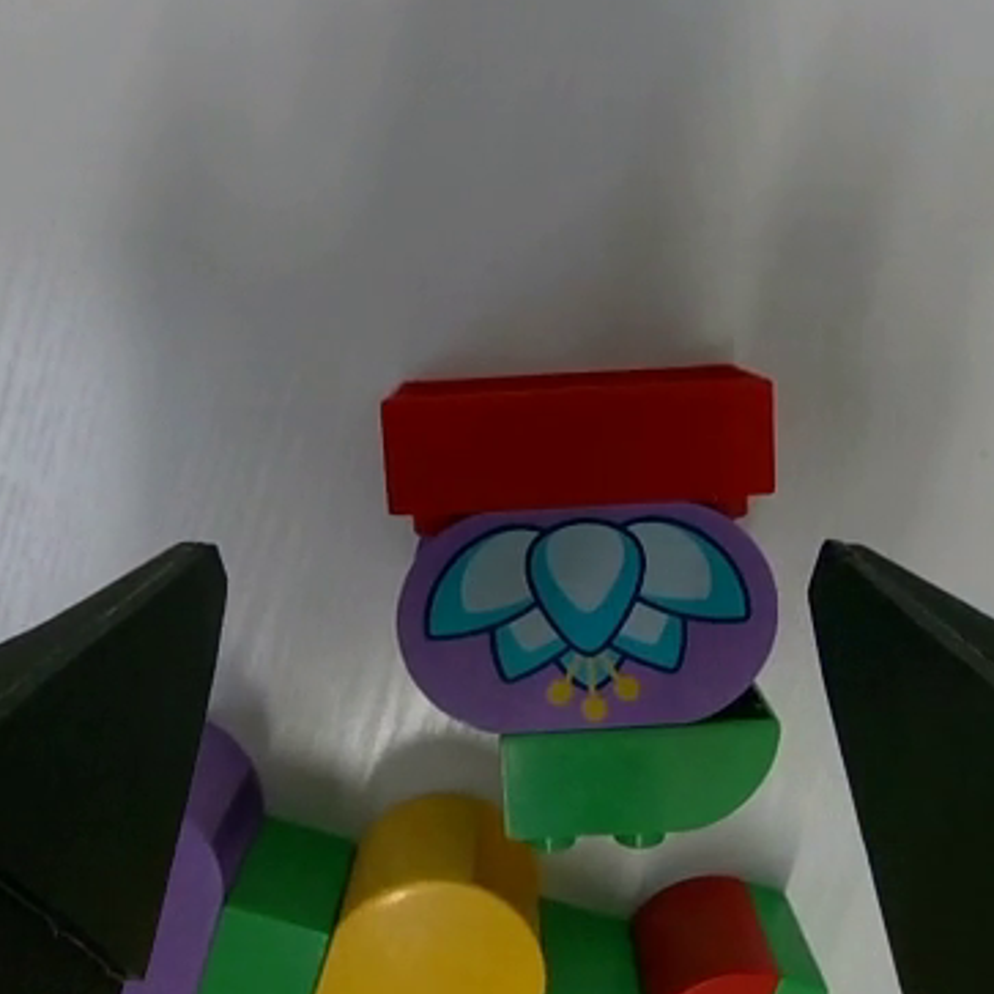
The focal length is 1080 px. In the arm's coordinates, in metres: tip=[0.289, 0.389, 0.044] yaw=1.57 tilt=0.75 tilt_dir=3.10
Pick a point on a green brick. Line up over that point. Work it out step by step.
Green brick: pixel (280, 913)
Where the gripper would land: (509, 533)
Gap right in the picture ≈ -0.041 m
Gap up in the picture ≈ -0.068 m
Picture right, in the arm's axes = (cos(yaw), sin(yaw)) = (cos(1.57), sin(1.57)) = (0.001, 1.000)
Picture up, in the arm's axes = (-sin(yaw), cos(yaw)) = (-1.000, 0.001)
Move = gap right × picture right + gap up × picture up = -0.041 × (0.001, 1.000) + (-0.068) × (-1.000, 0.001) = (0.068, -0.041) m
New position = tip + move = (0.289, 0.389) + (0.068, -0.041) = (0.357, 0.348) m
Distance to move = √(0.068² + (-0.041)²) = 0.079 m
Lined up before the move (within 0.02 m)? 0.079 ≥ 0.02, so no
